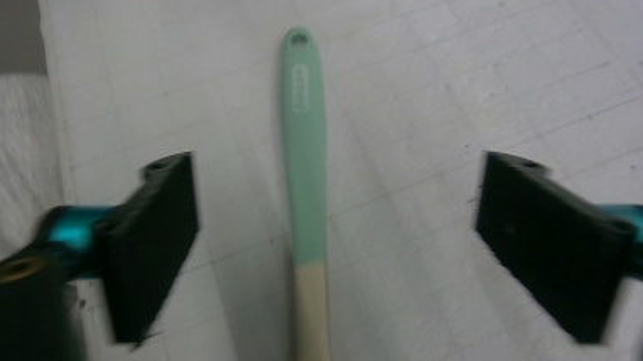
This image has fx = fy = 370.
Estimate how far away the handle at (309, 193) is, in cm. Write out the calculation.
True span: about 1.4 cm
Endpoints: (289, 195), (325, 193)
Span in the image = sqrt((325 - 289)^2 + (195 - 193)^2) = 36 px
Depth = focal length * true span / span in the image = 370 * 1.4 / 36 = 14.4 cm
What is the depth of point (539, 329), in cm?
12.5
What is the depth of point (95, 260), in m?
0.066
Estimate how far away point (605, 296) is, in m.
0.061
